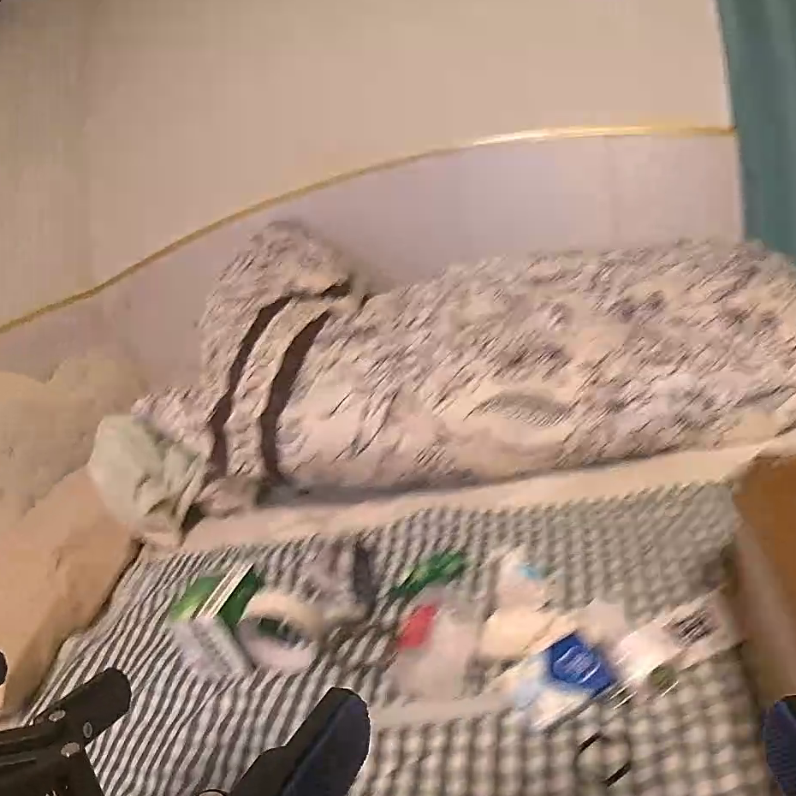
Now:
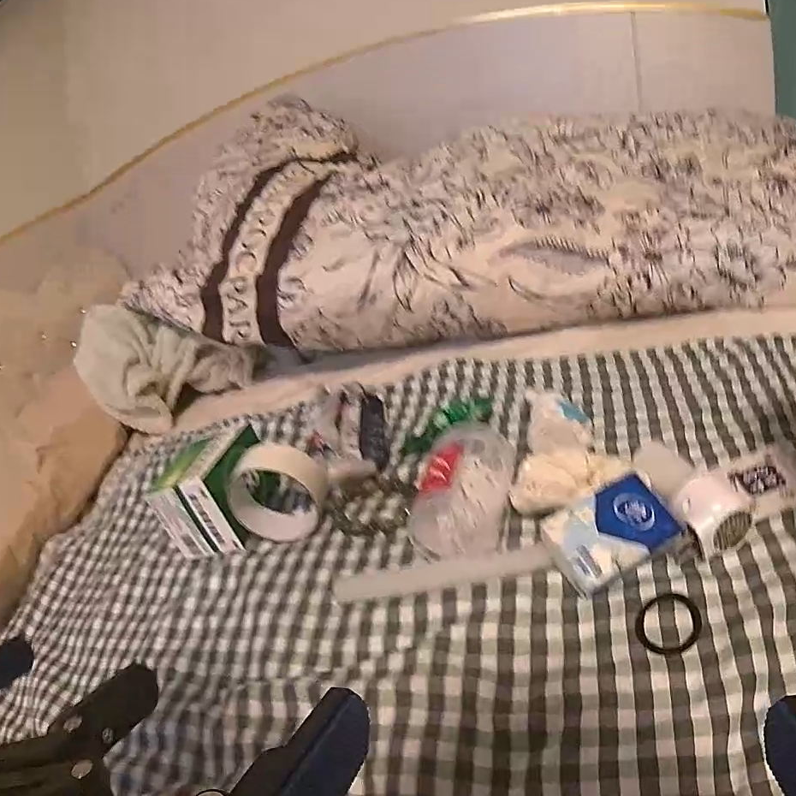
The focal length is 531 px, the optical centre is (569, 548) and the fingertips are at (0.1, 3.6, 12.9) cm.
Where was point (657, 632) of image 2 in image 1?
[592, 766]
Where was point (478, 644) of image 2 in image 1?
[445, 772]
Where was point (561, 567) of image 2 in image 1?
[515, 711]
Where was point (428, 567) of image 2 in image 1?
[407, 707]
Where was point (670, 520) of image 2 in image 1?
[607, 672]
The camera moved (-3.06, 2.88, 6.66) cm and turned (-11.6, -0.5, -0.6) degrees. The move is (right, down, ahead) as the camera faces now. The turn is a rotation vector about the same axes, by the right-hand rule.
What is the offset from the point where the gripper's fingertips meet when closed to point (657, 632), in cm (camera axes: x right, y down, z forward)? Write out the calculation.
Same point in image 1: (592, 766)
Lens distortion: small
Without the rotation = (592, 766) rotated by (11.6, 0.5, 0.6) degrees = (594, 649)
Disparity in x = 594 − 657 = -63 px
Pixels from centre = 594 − 569 = 25 px
Depth = (focal length × move right − pixels from centre × move ahead) ÷ disparity = (531 × (-3.06) − 25 × 6.66) ÷ (-63) = (-1624.86 − 166.5) ÷ (-63) = -1791.36 ÷ (-63) = 28.4 cm
Right of the camera = (x − centre x) × depth ÷ focal length = (657 − 569) × 28.4 ÷ 531 = 4.7 cm
Down from the camera = (y − centre y) × depth ÷ focal length = (632 − 548) × 28.4 ÷ 531 = 4.5 cm
From the fingertips = (right, down, depth) − fingertips = (4.7, 4.5, 28.4) − (0.1, 3.6, 12.9) = (4.6, 0.9, 15.5) cm
If I closed now, would that point be between the fingertips? no
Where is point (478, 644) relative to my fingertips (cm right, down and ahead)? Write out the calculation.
Same point in image 1: (445, 772)
Lens distortion: too large to triangulate
Depth by eye ≈ 29.5 cm
Right of the camera ≈ -5.2 cm
Down from the camera ≈ 5.4 cm
From the fingertips = (right, down, depth) − fingertips = (-5.2, 5.4, 29.5) − (0.1, 3.6, 12.9) = (-5.3, 1.8, 16.6) cm
If I closed now, would that point be between the fingertips? no
